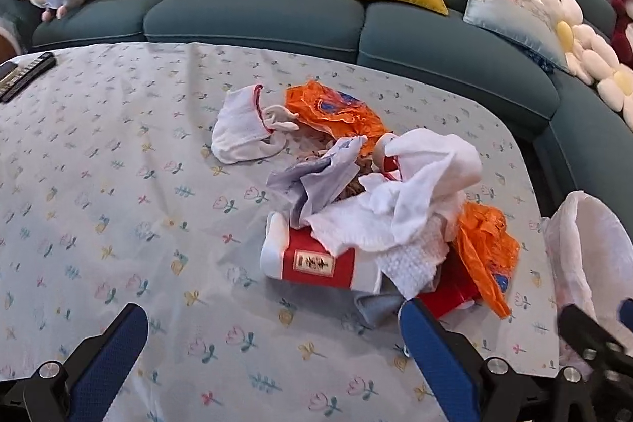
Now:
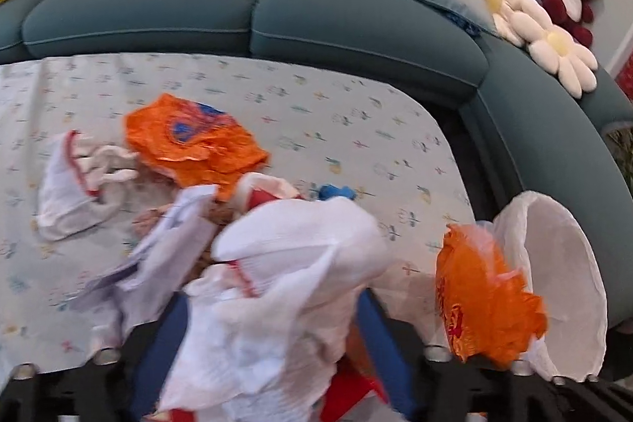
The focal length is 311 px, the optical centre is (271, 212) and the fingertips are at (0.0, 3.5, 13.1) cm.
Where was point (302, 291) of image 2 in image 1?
[437, 172]
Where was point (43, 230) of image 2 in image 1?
[216, 154]
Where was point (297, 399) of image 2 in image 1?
[429, 255]
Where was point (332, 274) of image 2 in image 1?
[452, 169]
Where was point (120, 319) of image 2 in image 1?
[304, 199]
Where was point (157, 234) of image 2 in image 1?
[335, 150]
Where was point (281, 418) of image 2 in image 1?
[417, 269]
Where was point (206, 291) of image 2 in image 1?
[372, 179]
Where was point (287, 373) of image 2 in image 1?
[424, 233]
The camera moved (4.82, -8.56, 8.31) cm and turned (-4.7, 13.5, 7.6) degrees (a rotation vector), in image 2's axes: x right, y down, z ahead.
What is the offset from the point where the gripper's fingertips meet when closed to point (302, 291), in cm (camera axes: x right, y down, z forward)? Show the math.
Same point in image 1: (437, 172)
Lens distortion: too large to triangulate
Estimated depth ≈ 11.8 cm
Right of the camera = (x − centre x) × depth ÷ focal length = (302 − 271) × 11.8 ÷ 311 = 1.2 cm
Down from the camera = (y − centre y) × depth ÷ focal length = (291 − 212) × 11.8 ÷ 311 = 3.0 cm
Offset = (right, down, depth) − fingertips = (1.2, 3.0, 11.8) − (0.0, 3.5, 13.1) = (1.2, -0.5, -1.3) cm
Is that point where the fingertips would close? yes
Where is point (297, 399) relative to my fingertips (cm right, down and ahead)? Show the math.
Same point in image 1: (429, 255)
Lens distortion: too large to triangulate
Estimated depth ≈ 12.6 cm
Right of the camera ≈ 1.2 cm
Down from the camera ≈ 8.8 cm
Offset = (right, down, depth) − fingertips = (1.2, 8.8, 12.6) − (0.0, 3.5, 13.1) = (1.2, 5.3, -0.5) cm
Is that point where the fingertips would close? no
